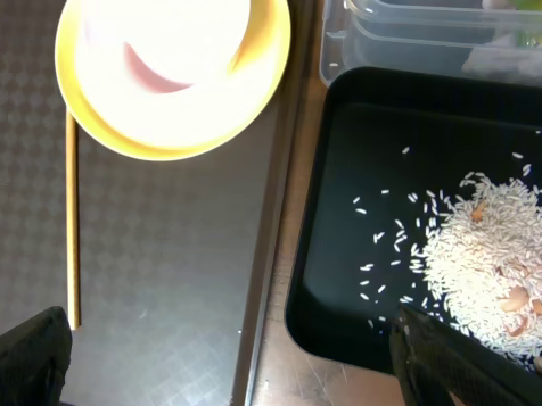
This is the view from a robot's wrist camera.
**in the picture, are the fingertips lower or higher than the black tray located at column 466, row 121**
lower

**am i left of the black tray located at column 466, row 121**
yes

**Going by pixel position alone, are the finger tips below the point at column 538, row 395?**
no

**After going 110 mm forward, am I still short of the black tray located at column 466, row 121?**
yes

